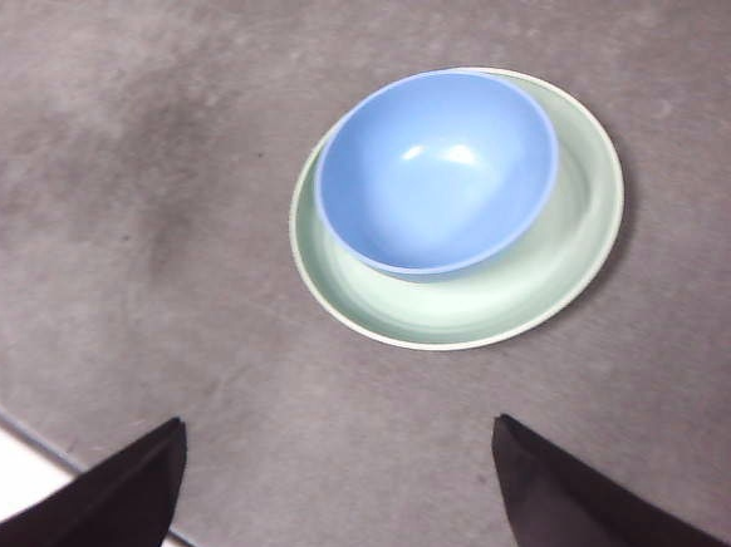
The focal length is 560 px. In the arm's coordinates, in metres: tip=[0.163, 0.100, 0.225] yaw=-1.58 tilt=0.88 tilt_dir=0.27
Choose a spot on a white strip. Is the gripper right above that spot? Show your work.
White strip: pixel (3, 466)
Going straight down, the gripper lands at: (463, 525)
Offset right in the picture ≈ -0.306 m
Offset up in the picture ≈ 0.042 m
Picture right, in the arm's axes = (cos(yaw), sin(yaw)) = (cos(-1.58), sin(-1.58)) = (-0.009, -1.000)
Picture up, in the arm's axes = (-sin(yaw), cos(yaw)) = (1.000, -0.009)
Move = offset right · picture right + offset up · picture up = -0.306 · (-0.009, -1.000) + 0.042 · (1.000, -0.009) = (0.045, 0.306) m
New position = tip + move = (0.163, 0.100) + (0.045, 0.306) = (0.208, 0.406) m
Distance to move = √(0.045² + 0.306²) = 0.309 m
Lined up (within 0.02 m)? 0.309 ≥ 0.02, so no
